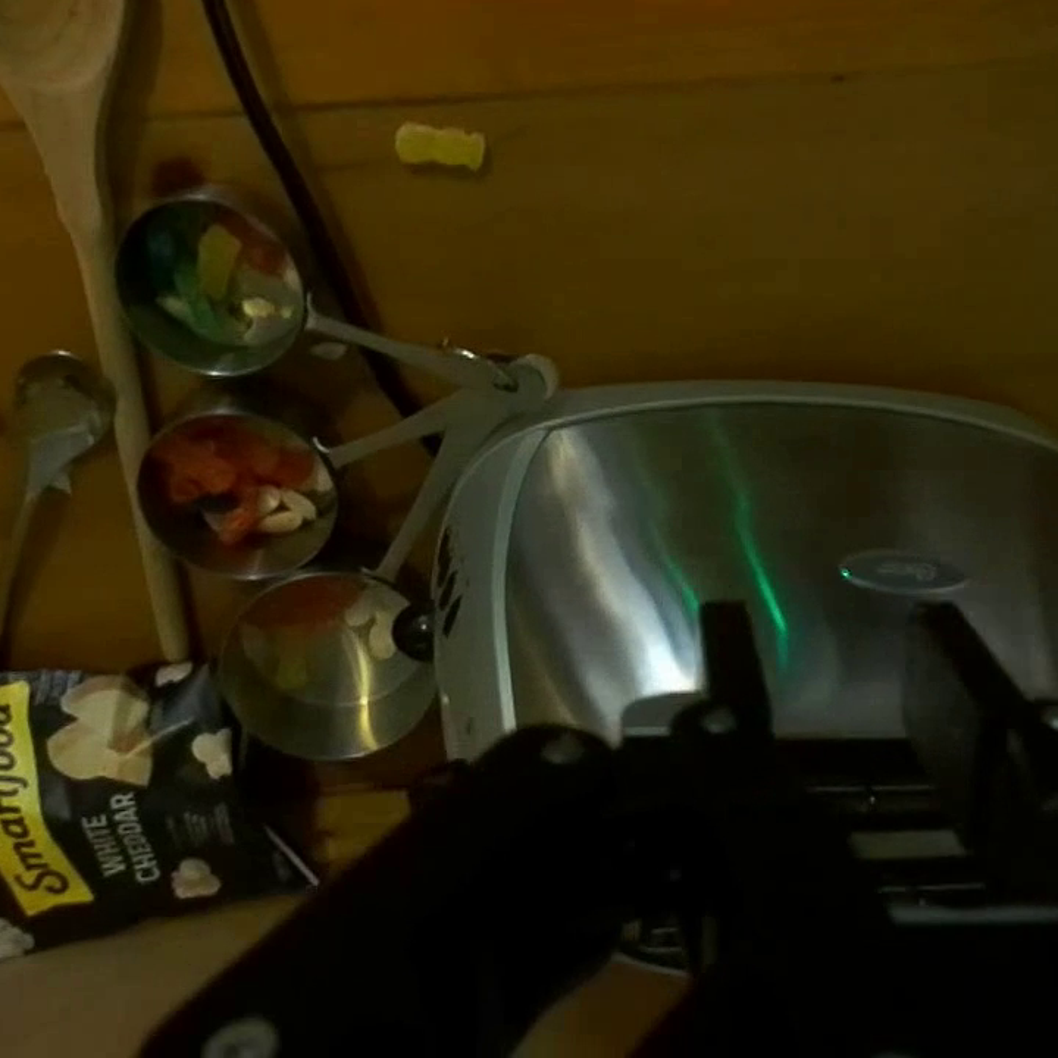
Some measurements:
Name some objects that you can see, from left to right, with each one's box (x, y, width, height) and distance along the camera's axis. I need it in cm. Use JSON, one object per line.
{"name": "metal measuring cup", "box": [115, 188, 401, 203], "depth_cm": 36.7}
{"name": "metal measuring cup", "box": [135, 381, 204, 199], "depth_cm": 41.3}
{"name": "yellow gummy candy", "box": [197, 225, 44, 76], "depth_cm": 37.0}
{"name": "black power cord", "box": [203, 0, 217, 417], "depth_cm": 38.2}
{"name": "metal measuring cup", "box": [217, 357, 340, 403], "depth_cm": 46.4}
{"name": "yellow gummy candy", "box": [394, 122, 91, 50], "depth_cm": 36.8}

